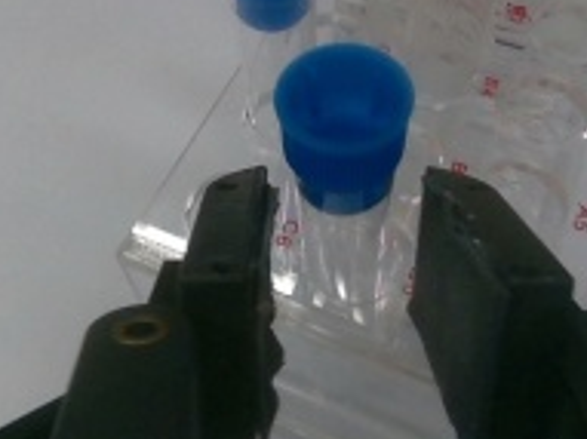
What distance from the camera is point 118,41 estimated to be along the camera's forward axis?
0.246 meters

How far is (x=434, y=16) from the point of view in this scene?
0.123 meters

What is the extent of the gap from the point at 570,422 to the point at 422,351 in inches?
0.98

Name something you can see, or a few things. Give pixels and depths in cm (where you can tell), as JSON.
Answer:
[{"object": "upright blue-capped tube", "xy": [342, 151], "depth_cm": 6.8}, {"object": "clear rack", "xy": [158, 237]}]

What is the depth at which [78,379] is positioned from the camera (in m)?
0.064

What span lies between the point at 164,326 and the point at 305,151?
2.4 centimetres

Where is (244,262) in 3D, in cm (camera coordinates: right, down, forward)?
(-0.6, 0.5, 7.6)

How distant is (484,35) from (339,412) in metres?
0.100

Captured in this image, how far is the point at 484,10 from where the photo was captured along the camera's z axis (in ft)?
0.395

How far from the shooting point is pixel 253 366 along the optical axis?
0.077 meters

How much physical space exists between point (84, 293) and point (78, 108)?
2.80 inches

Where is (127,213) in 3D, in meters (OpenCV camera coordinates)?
(-0.052, -0.002, 0.207)

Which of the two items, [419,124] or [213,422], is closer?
[213,422]

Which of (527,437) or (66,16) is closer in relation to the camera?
(527,437)

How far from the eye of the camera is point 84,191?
0.695ft

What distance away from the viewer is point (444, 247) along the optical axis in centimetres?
8.8

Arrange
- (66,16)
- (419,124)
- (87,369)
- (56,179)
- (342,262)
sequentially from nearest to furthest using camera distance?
1. (87,369)
2. (342,262)
3. (419,124)
4. (56,179)
5. (66,16)

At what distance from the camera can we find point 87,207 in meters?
0.209
